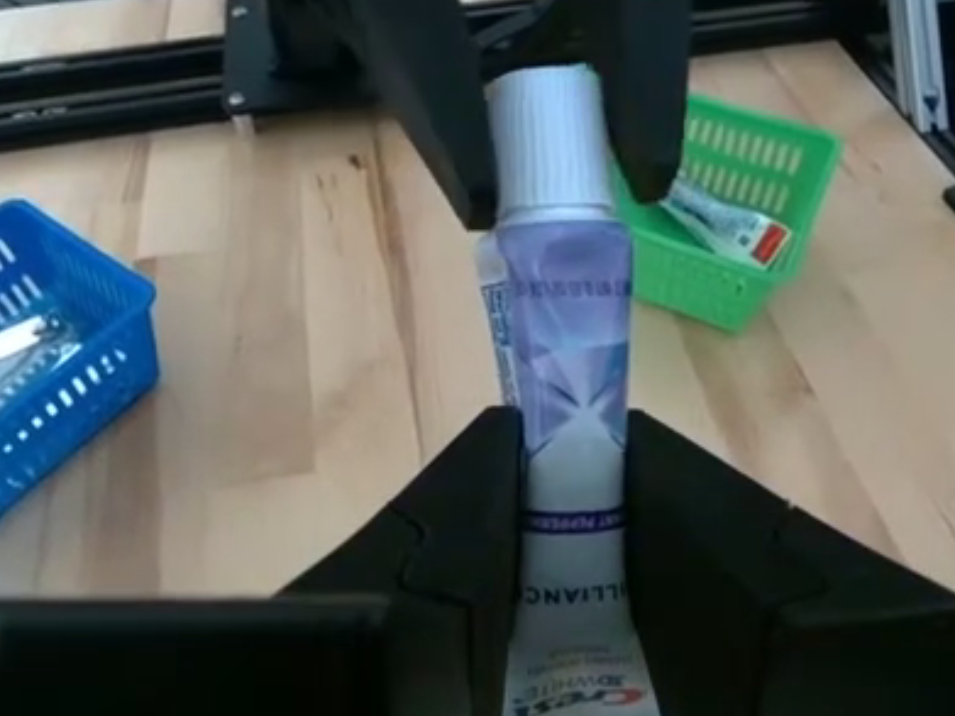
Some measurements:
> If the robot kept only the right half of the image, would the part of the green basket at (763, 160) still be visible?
yes
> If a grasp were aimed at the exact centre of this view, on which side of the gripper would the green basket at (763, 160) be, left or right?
right
